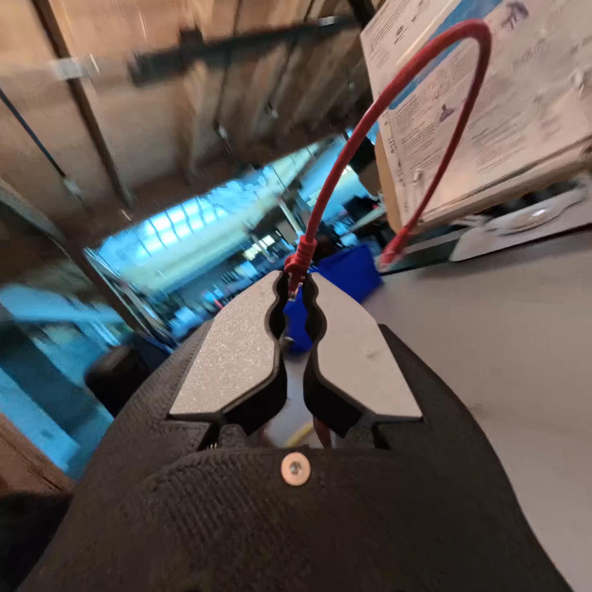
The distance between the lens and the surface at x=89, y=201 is 4.3 metres.
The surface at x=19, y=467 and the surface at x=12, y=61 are 3.3 metres apart.
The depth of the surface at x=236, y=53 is 3.4 metres.
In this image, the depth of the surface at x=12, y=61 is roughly 2.1 metres.
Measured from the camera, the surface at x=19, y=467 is 0.6 metres away.
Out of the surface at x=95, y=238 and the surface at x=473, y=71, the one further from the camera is the surface at x=95, y=238.
